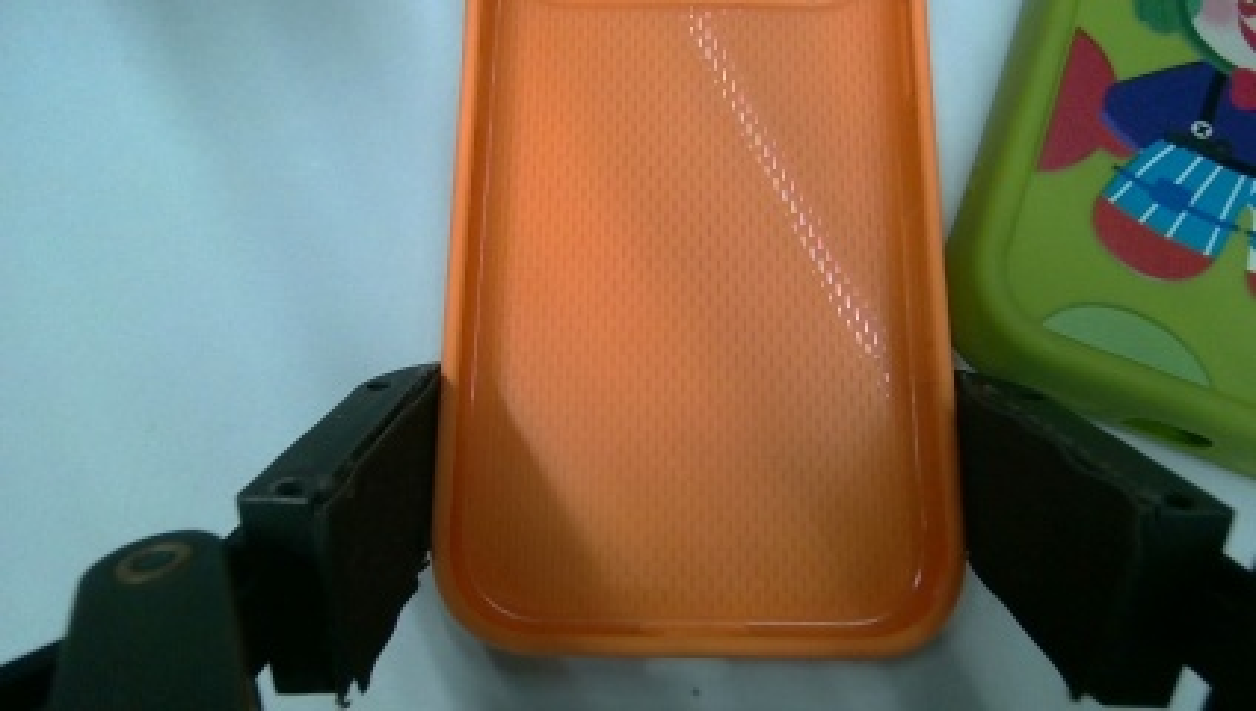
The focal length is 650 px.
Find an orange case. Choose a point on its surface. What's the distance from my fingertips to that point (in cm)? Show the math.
Where the fingertips would meet: at (679, 393), depth ~ 11.2 cm
Orange case: at (694, 484), depth ~ 8.8 cm
Ahead = object depth - fingertip depth = 8.8 - 11.2 = -2.4 cm
Right of the fingertips ~ 0.0 cm
Down from the fingertips ~ 1.1 cm
Total distance = sqrt(ahead**2 + right**2 + down**2) = sqrt((-2.4)**2 + 0.0**2 + 1.1**2) = 2.6 cm
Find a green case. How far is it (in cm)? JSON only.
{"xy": [1100, 253], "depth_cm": 9.7}
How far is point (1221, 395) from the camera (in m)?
0.092
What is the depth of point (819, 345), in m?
0.092
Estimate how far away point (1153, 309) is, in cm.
9.5
